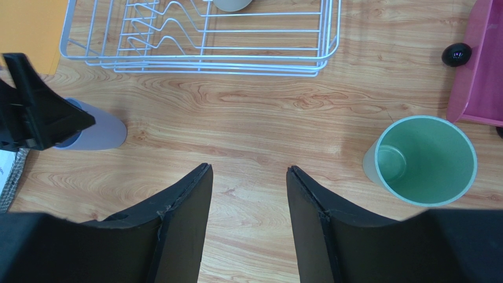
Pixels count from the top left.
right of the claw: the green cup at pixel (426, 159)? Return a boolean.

true

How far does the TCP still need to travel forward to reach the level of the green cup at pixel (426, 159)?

0.10 m

